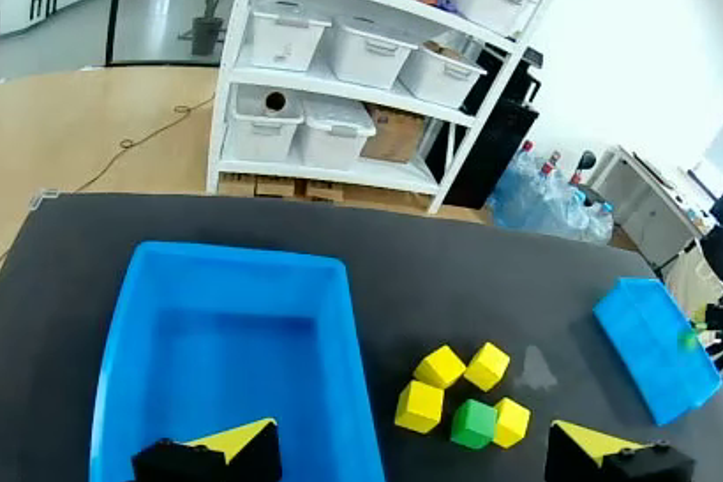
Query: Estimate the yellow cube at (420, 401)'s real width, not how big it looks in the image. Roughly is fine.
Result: 4 centimeters.
